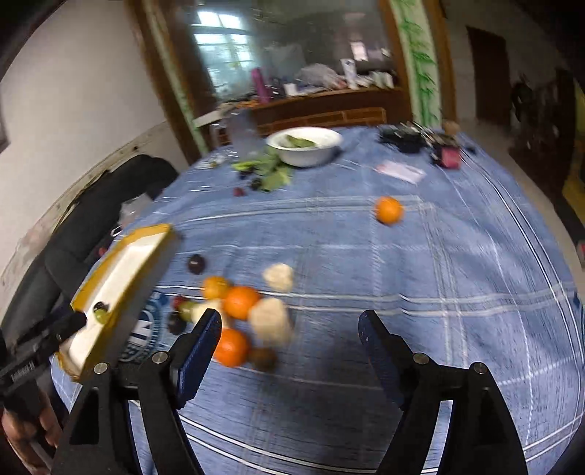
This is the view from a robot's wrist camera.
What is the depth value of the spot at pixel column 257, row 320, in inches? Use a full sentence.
From where the picture was taken, the spot at pixel column 257, row 320 is about 7.2 inches away.
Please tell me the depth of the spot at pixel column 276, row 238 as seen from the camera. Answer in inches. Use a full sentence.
In this image, the depth of the spot at pixel column 276, row 238 is roughly 12.0 inches.
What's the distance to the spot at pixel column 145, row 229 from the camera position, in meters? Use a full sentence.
The z-distance from the camera to the spot at pixel column 145, row 229 is 0.364 meters.
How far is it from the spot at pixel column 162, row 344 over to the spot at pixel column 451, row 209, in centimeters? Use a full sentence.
The real-world distance between the spot at pixel column 162, row 344 and the spot at pixel column 451, row 209 is approximately 41.6 centimeters.
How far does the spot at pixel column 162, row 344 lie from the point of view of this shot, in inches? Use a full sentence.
The spot at pixel column 162, row 344 lies at roughly 8.8 inches from the camera.
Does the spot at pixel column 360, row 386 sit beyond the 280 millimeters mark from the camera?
No.
